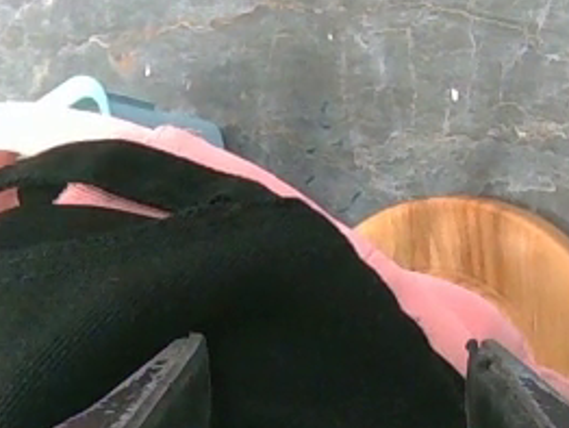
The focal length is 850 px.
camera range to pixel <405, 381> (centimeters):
15
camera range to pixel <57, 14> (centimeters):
53
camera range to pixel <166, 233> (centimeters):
15
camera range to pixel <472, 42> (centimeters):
35
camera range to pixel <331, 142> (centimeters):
40
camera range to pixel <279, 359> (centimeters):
15
